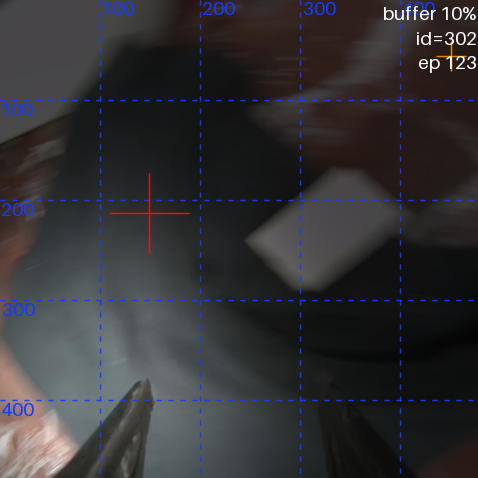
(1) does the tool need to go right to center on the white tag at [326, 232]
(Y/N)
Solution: Y
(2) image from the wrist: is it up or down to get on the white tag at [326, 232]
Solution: up
